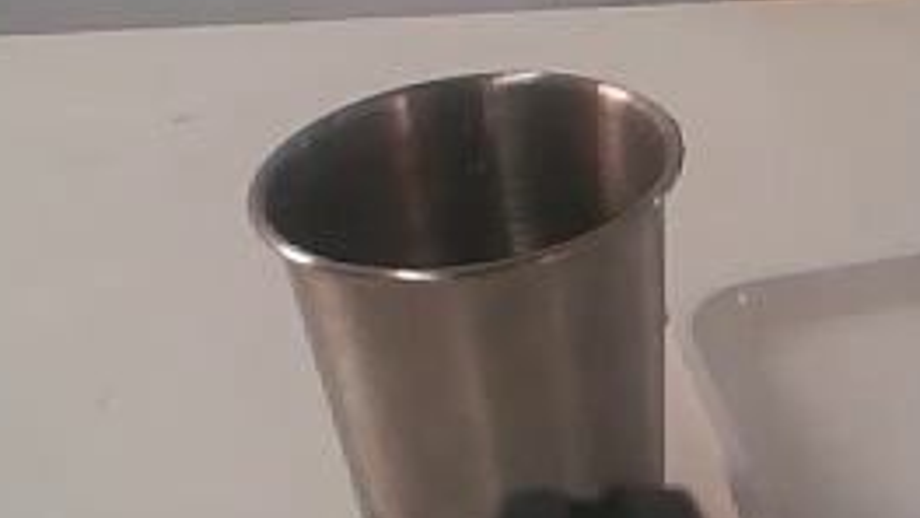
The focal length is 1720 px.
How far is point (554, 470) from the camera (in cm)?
32.9
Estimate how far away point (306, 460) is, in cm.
44.5
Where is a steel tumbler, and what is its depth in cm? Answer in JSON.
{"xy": [463, 309], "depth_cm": 30.3}
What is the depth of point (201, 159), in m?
0.606
